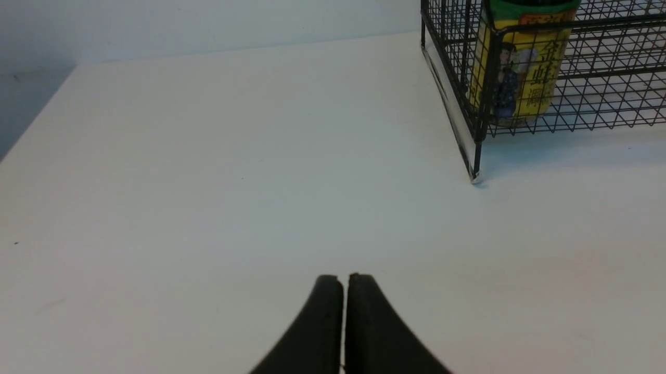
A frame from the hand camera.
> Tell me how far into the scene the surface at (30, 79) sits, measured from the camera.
570 mm
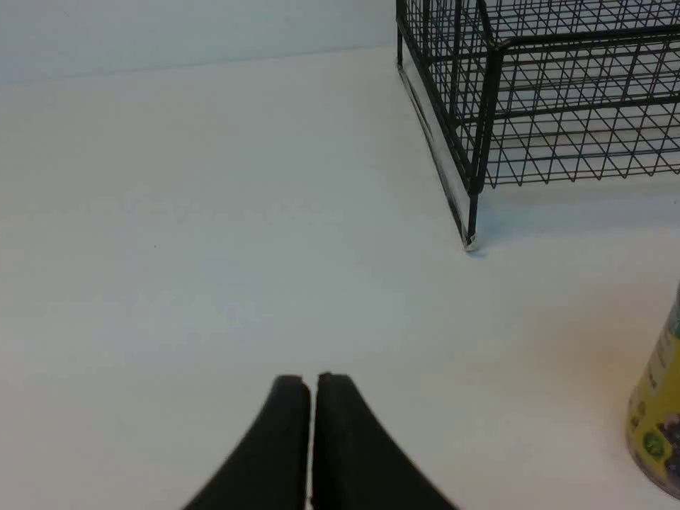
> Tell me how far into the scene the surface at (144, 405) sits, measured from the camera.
288 mm
